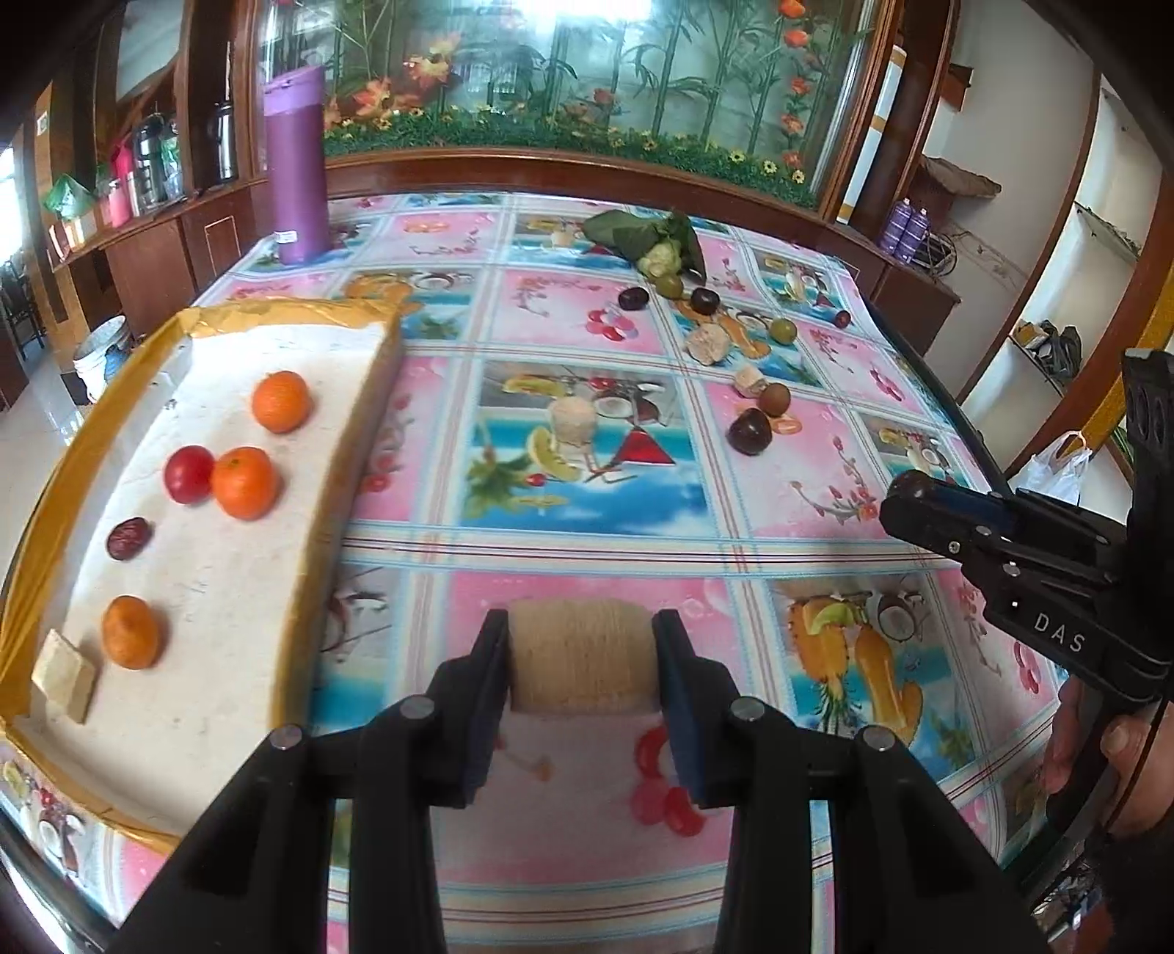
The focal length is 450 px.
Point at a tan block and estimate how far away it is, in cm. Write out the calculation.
Position in the image: (584, 657)
Opposite edges: (511, 656), (657, 656)
Apparent span = 657 - 511 = 146 px
Physical span: about 3.4 cm
Distance = focal length * physical span / apparent span = 450 * 3.4 / 146 = 10.5 cm
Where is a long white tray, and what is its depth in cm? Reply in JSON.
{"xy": [221, 588], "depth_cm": 15.3}
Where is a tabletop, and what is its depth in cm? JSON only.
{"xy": [588, 529], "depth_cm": 20.8}
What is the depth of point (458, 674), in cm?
8.9
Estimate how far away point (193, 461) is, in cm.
16.5
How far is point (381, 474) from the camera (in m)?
0.208
